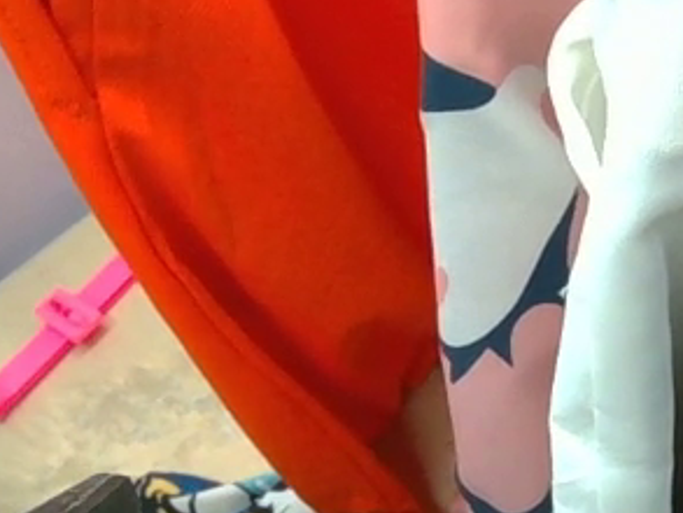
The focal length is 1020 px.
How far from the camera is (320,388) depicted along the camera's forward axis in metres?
0.42

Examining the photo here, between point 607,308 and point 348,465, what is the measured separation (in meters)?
0.29

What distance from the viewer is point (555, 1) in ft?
0.59

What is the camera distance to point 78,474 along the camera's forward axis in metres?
0.61

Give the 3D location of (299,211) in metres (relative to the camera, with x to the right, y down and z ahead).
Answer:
(-0.013, -0.014, 0.348)

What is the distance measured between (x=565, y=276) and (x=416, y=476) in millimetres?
287

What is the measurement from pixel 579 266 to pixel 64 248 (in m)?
0.62

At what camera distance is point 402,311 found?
423 mm

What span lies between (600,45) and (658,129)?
0.02 m

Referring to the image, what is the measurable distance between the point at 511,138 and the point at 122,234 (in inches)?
6.45

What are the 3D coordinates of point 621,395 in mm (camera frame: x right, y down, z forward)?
(54, 27, 190)

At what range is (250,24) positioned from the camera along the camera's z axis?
0.978 ft

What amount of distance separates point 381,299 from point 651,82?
268mm

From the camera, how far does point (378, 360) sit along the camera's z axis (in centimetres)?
44.0

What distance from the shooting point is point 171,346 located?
0.65 metres

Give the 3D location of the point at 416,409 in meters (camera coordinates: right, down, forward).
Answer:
(0.037, 0.075, 0.490)

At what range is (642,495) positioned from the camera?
0.684ft

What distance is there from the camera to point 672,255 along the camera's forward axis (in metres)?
0.17
